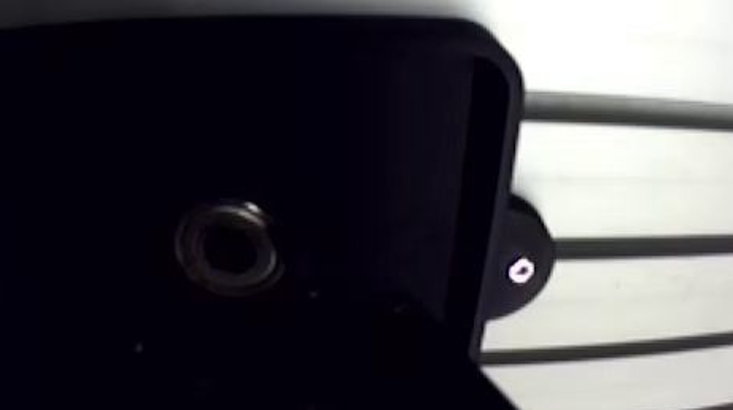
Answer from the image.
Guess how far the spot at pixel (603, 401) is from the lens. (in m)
0.239

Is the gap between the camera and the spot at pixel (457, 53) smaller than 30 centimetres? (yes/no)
Yes

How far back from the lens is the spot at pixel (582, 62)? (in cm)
16.3

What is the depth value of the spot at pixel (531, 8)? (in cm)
15.5

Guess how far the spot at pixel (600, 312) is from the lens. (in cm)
21.2

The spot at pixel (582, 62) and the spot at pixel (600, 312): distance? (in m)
0.097

